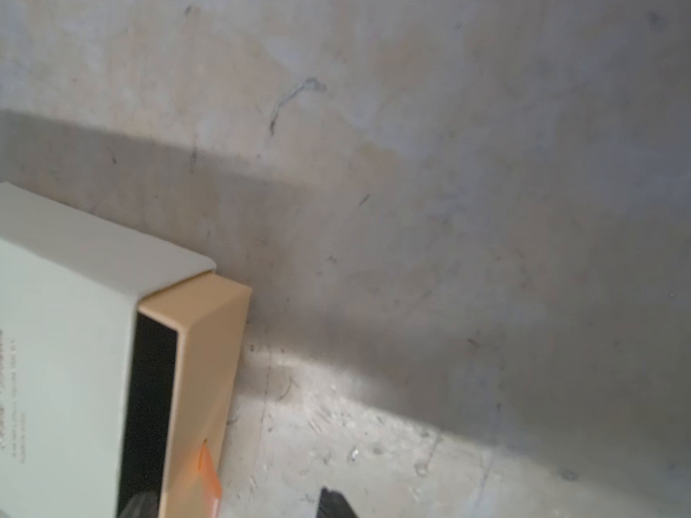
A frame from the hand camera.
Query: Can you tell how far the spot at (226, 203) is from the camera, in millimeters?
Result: About 118 millimeters
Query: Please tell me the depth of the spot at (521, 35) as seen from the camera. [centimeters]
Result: About 9.8 centimeters
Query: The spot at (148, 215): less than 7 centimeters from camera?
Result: No
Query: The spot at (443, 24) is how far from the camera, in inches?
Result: About 3.9 inches
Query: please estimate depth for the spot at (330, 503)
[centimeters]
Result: About 8.6 centimeters
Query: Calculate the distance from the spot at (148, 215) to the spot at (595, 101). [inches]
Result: About 4.5 inches
